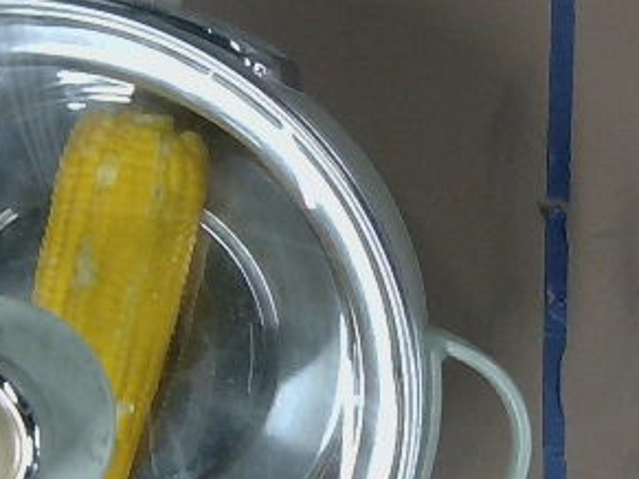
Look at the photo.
(1) Tell me how far into the scene the point at (183, 185) sits, measured from the camera. Reply in plain English.
Solution: The point at (183, 185) is at a depth of 35.0 centimeters.
(2) Tell me how far into the scene the lid near (293, 400) sits, measured from the camera. Reply in plain English.
Solution: Judging by eye, the lid near (293, 400) is 40.1 centimeters from the camera.
(3) How far into the scene is the point at (106, 383), counting from the camera? Reply in plain English.
Solution: Along the camera's viewing axis, the point at (106, 383) is 28.0 centimeters out.
(4) The point at (152, 64) is how far from the camera? Reply in plain English.
Solution: The point at (152, 64) appears at a camera distance of 31.1 centimeters.
(5) Could you figure out which of the point at (1, 18) and the point at (200, 453) is farther away? Reply in plain English.
Solution: Between the point at (1, 18) and the point at (200, 453), the greater distance from the camera belongs to the point at (200, 453).
